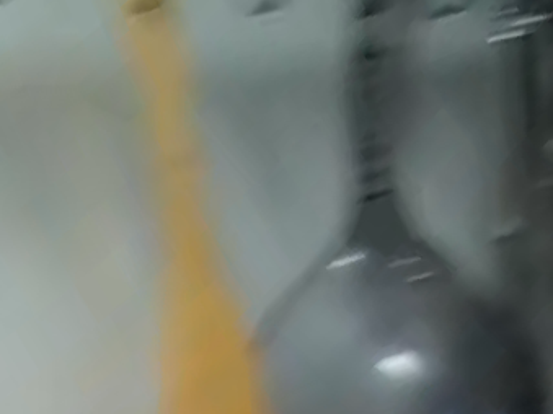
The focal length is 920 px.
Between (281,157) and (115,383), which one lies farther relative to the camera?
(281,157)

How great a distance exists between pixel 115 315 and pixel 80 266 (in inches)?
0.95

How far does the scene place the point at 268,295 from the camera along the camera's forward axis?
450mm

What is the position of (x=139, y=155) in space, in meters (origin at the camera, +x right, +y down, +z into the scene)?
(-0.052, -0.020, 0.351)

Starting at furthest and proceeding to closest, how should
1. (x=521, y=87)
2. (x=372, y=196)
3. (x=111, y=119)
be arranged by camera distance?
(x=521, y=87), (x=372, y=196), (x=111, y=119)

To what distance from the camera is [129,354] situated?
37.2 centimetres

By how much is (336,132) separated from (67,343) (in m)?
0.157

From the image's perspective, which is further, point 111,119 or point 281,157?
point 281,157

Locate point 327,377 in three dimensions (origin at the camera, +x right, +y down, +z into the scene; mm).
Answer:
(25, 83, 444)

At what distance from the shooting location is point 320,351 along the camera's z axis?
444 millimetres

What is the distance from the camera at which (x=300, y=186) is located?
0.444 metres

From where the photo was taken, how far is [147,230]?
1.172 feet

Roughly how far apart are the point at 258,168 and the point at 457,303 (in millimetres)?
116

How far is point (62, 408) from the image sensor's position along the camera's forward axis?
0.375 metres

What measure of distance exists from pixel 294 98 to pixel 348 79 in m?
0.028

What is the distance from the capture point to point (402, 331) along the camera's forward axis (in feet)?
1.444

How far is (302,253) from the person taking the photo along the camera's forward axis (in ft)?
1.466

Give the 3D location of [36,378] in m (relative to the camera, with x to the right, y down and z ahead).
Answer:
(-0.098, 0.071, 0.372)

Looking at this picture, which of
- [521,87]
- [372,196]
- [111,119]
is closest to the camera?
[111,119]

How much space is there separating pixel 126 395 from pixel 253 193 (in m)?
0.123

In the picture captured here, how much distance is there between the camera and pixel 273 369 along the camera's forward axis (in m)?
0.449

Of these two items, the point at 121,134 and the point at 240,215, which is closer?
the point at 121,134

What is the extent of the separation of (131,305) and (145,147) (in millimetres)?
65
